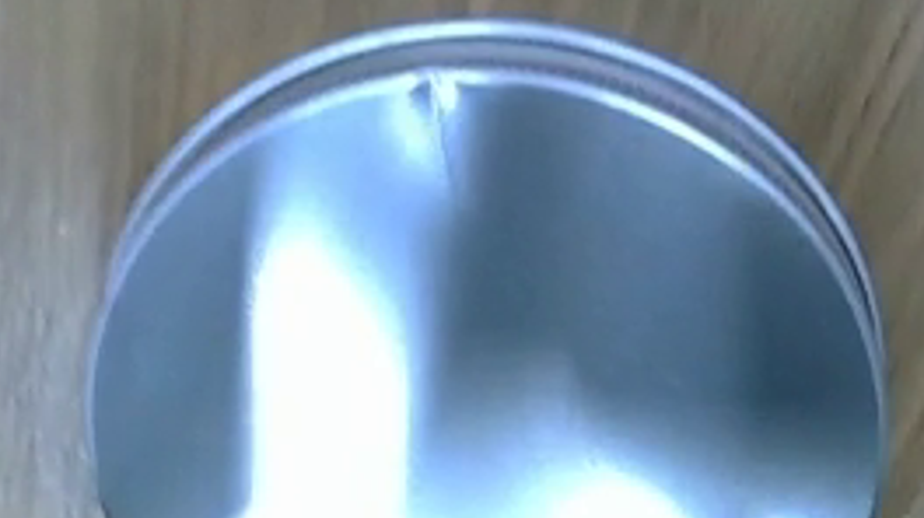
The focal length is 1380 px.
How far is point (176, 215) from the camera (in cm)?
13.3
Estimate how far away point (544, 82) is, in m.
0.13
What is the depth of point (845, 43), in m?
0.13
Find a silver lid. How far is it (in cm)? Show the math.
Position in the image: (491, 404)
Opposite edges: (92, 393), (887, 393)
Size in pixels = 887 - 92 = 795 px
Physical size: about 8.1 cm
Distance = focal length * physical size / size in pixels = 1380 * 8.1 / 795 = 14.1 cm
